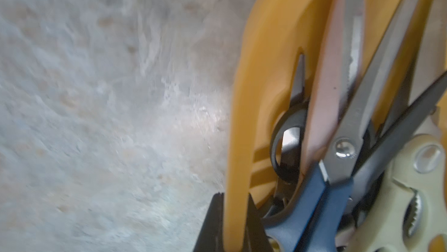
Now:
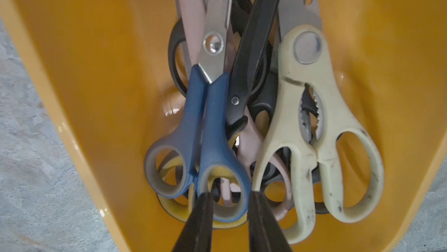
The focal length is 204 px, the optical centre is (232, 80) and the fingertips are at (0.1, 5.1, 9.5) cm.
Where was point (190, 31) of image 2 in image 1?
[316, 128]
